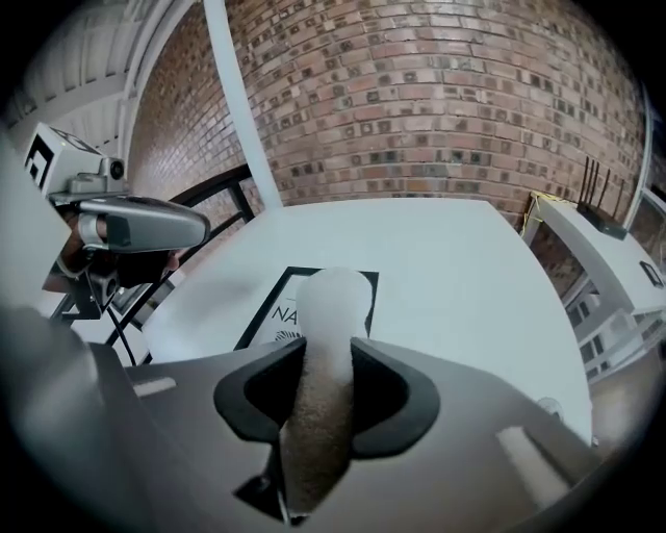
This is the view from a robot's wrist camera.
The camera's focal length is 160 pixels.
distance from camera to the cloth @ (329, 311)?

roughly 4.2 inches

Looking at this photo, what's the depth of the spot at (357, 120)?

roughly 19.5 inches

If I'm looking through this camera, how far away is the spot at (297, 273)?

roughly 10.1 inches

